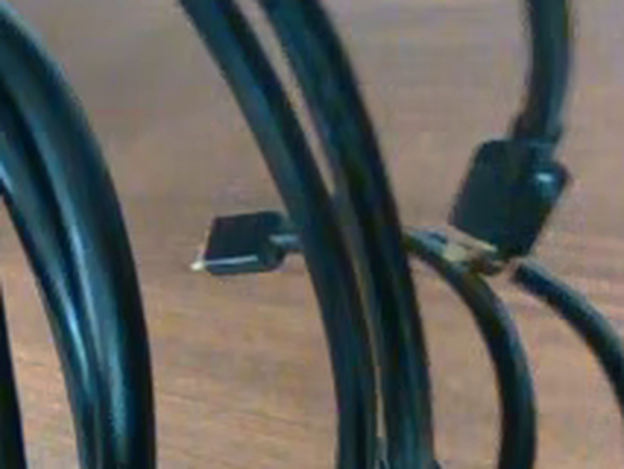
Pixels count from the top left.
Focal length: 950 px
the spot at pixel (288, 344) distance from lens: 446mm
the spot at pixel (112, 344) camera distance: 111mm
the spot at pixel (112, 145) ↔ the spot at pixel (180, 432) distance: 198mm
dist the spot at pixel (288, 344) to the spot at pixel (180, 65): 212mm
